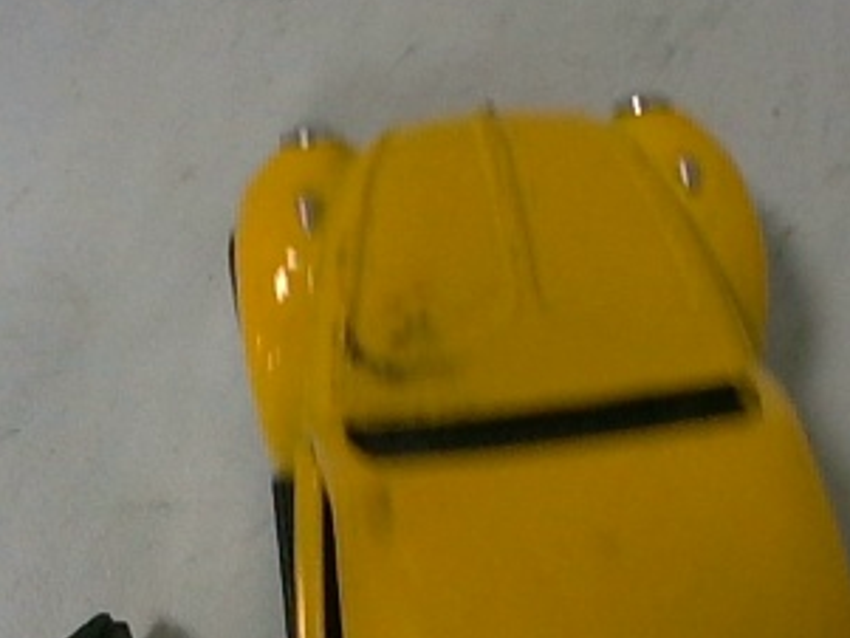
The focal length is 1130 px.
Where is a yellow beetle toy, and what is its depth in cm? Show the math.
Location: (566, 566)
Opposite edges: (287, 623), (848, 560)
Size in pixels = √((848 - 287)² + (623 - 560)²) = 565 px
Physical size ≈ 4.3 cm
Distance from the camera = focal length × physical size / size in pixels = 1130 × 4.3 / 565 = 8.6 cm
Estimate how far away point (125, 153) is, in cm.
11.8
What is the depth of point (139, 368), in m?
0.111
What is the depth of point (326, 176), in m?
0.100
